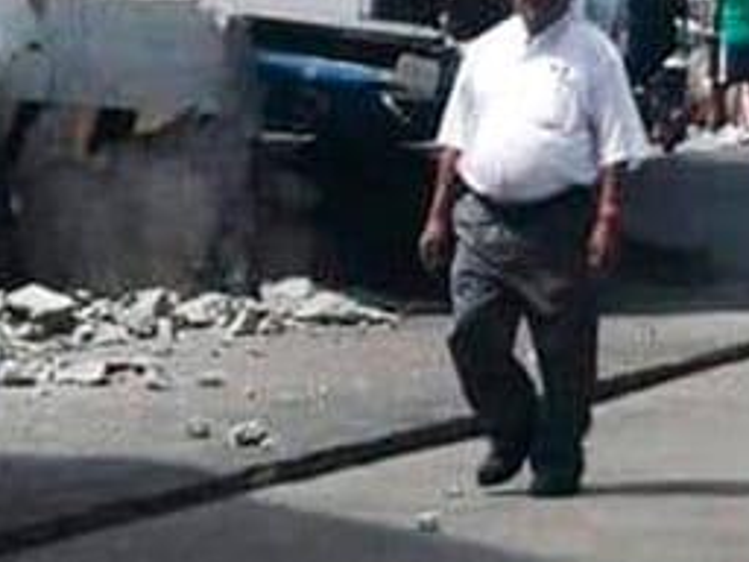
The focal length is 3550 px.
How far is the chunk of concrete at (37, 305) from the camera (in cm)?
1336.7
